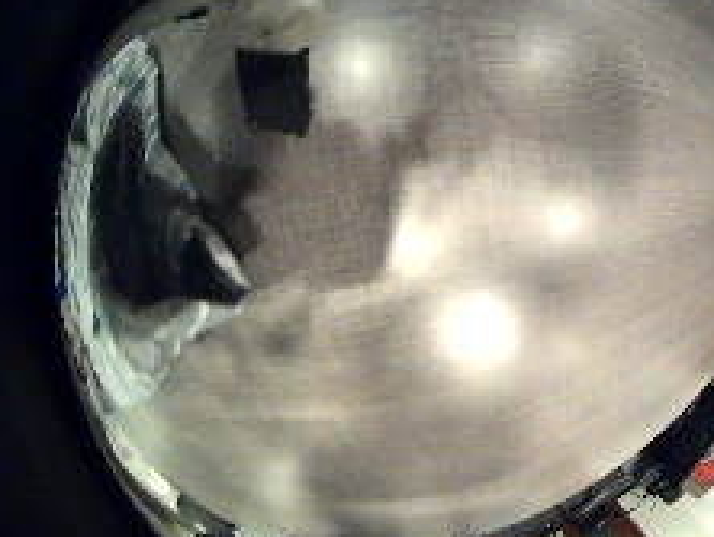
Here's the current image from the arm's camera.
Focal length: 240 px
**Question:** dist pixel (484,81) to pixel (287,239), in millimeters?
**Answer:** 108 millimeters

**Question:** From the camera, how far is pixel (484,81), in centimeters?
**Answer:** 7.5 centimeters

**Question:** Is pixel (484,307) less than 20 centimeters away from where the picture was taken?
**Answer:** yes

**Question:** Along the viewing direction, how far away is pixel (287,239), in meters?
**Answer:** 0.113 meters

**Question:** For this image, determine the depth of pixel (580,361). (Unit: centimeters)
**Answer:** 10.0 centimeters

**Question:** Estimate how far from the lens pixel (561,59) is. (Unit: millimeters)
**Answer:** 60 millimeters

